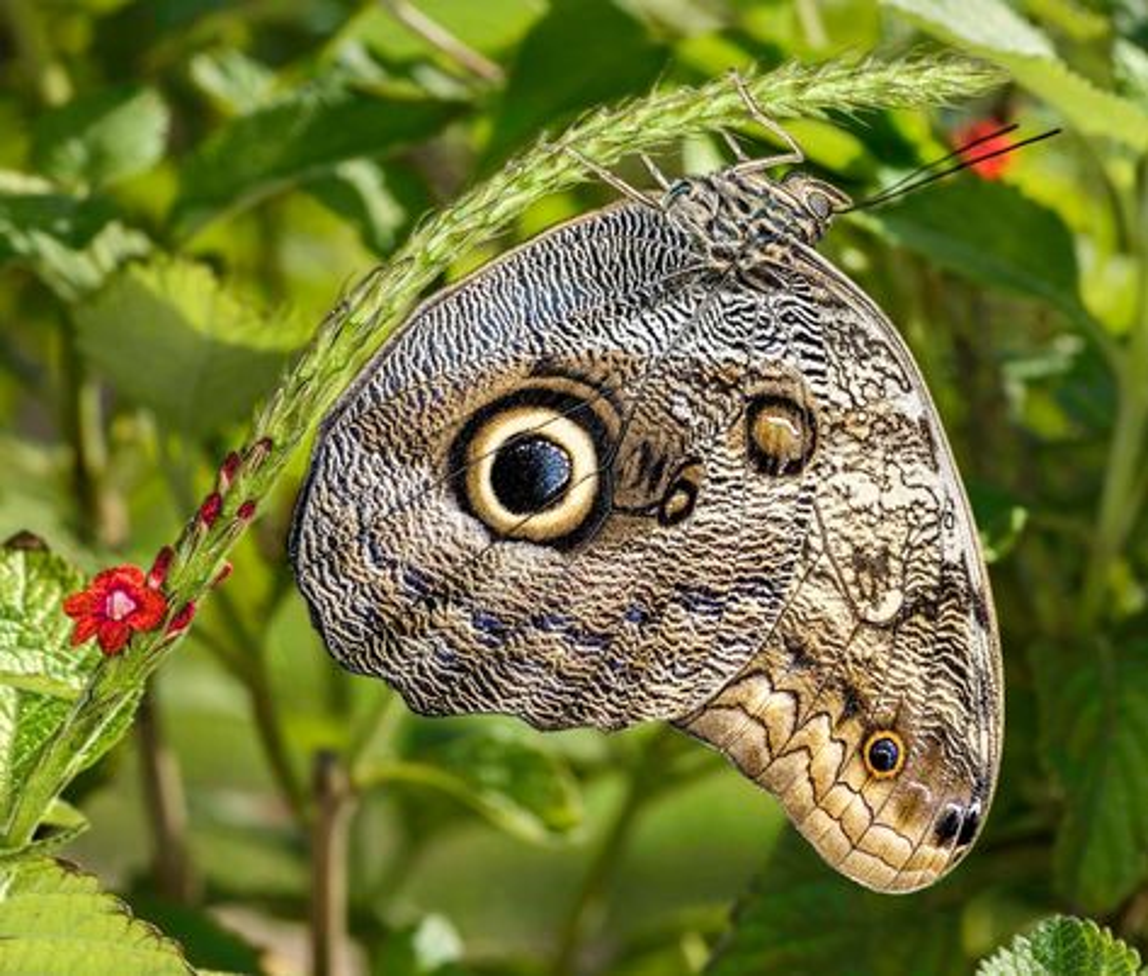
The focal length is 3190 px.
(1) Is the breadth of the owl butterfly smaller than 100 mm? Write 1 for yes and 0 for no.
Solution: 1
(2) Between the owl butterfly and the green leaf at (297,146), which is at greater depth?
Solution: The green leaf, by depth.
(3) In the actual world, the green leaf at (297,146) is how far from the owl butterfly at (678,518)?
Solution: Looks like 94 mm.
